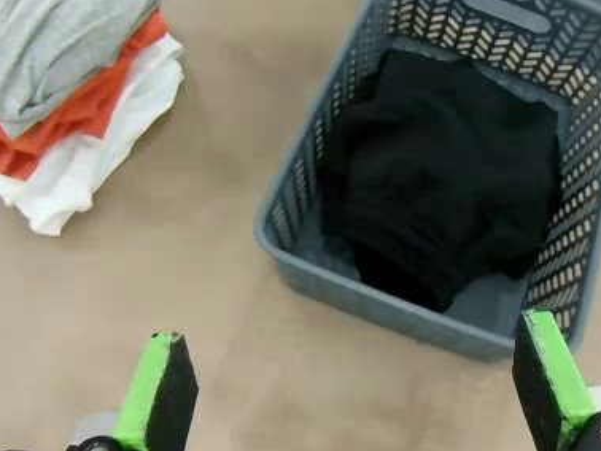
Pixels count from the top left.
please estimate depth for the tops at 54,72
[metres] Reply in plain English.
The camera is separated from the tops at 54,72 by 0.413 metres.

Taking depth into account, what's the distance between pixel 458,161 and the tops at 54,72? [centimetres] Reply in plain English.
The tops at 54,72 lies at a distance from pixel 458,161 of about 30.8 centimetres.

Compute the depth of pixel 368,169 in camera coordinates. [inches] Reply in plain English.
The distance from the camera to pixel 368,169 is 15.0 inches.

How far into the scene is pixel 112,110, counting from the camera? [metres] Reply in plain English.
The depth of pixel 112,110 is 0.467 metres.

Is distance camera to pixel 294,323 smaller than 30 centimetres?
no

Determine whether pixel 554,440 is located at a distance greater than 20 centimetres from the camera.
no

